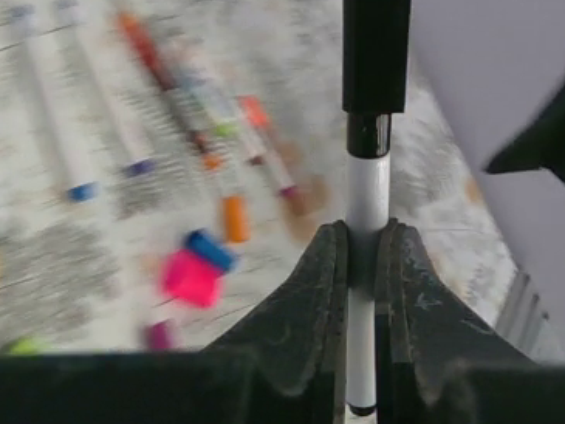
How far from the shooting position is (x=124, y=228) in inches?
15.25

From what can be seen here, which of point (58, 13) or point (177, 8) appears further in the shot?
point (177, 8)

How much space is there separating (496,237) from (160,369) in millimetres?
833

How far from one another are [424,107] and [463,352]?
0.731 m

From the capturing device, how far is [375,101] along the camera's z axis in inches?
4.81

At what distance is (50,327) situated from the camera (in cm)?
33.6

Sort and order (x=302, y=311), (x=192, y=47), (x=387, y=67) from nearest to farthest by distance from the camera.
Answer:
(x=302, y=311) → (x=387, y=67) → (x=192, y=47)

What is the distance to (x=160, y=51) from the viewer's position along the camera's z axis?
0.452 metres

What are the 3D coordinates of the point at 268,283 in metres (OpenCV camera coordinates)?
(-0.007, 0.048, 0.463)

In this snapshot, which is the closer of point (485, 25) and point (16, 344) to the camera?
point (16, 344)

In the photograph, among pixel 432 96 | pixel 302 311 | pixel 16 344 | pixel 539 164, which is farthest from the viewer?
pixel 432 96

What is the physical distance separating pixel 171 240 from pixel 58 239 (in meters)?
0.072

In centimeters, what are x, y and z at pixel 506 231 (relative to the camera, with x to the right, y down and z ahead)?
(29.7, 2.6, 85.1)

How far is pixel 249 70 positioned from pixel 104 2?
0.131 metres

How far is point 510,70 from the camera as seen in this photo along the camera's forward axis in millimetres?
775

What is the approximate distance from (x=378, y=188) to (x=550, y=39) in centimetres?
70.5

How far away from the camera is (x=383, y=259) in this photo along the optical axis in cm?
12.2

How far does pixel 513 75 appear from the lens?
0.775 metres

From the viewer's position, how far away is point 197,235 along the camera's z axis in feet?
1.354

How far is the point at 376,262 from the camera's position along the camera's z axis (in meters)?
0.126

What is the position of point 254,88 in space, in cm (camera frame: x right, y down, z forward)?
(-2.0, -9.7, 52.4)

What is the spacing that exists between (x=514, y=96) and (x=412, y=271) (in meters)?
0.742

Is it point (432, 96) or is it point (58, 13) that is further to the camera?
point (432, 96)
